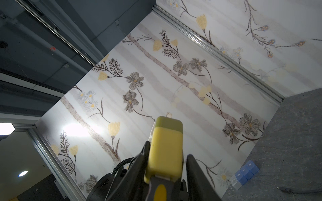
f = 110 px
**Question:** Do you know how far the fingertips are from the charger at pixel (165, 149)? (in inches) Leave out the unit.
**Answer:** 0.6

